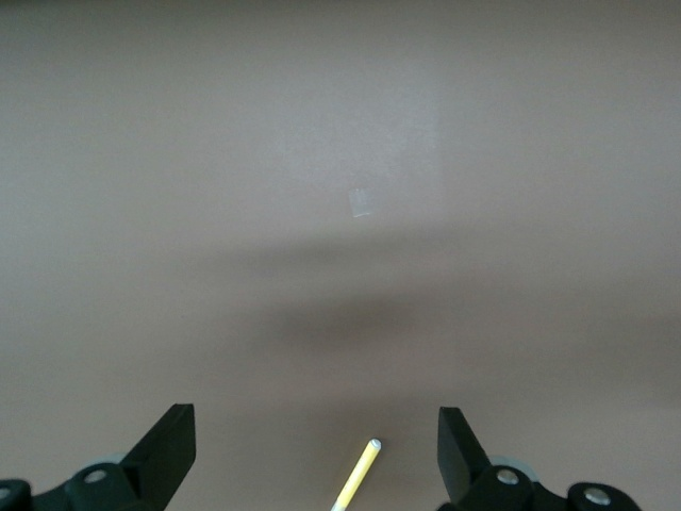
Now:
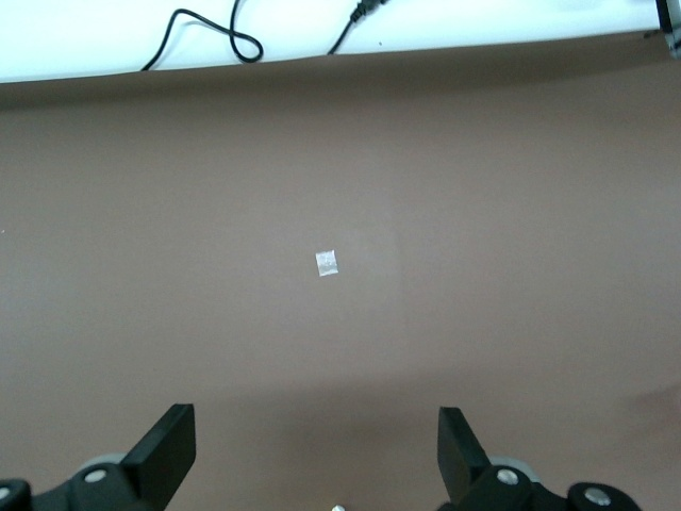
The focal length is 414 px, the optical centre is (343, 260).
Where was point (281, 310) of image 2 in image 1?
[312, 255]
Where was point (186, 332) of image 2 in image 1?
[212, 280]
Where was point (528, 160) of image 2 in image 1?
[609, 70]
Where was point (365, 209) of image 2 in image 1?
[406, 137]
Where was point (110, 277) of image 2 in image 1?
[121, 222]
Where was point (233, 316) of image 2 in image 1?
[260, 263]
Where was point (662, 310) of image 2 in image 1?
out of view
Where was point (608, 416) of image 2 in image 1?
[652, 359]
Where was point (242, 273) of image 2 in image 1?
[266, 215]
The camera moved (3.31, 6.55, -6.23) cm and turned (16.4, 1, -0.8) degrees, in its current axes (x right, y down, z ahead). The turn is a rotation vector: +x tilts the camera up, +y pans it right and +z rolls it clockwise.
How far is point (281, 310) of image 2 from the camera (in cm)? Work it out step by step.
In image 1: (312, 255)
Lens distortion: small
With the camera's turn undone = (312, 255) rotated by (-16.4, -1, 0.8) degrees = (303, 376)
Disparity in y = 376 - 310 = 66 px
Pixels from centre = 376 - 260 = 116 px
Depth = (focal length * move down - pixels from centre * move ahead) / disparity = (414 * 6.55 - 116 * (-6.23)) / 66 = (2711.7 - (-722.68)) / 66 = 3434.38 / 66 = 52.0 cm
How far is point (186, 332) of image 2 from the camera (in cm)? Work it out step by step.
In image 1: (212, 280)
Lens distortion: small
With the camera's turn undone = (212, 280) rotated by (-16.4, -1, 0.8) degrees = (195, 402)
Disparity in y = 402 - 332 = 70 px
Pixels from centre = 402 - 260 = 142 px
Depth = (focal length * move down - pixels from centre * move ahead) / disparity = (414 * 6.55 - 142 * (-6.23)) / 70 = (2711.7 - (-884.66)) / 70 = 3596.36 / 70 = 51.4 cm
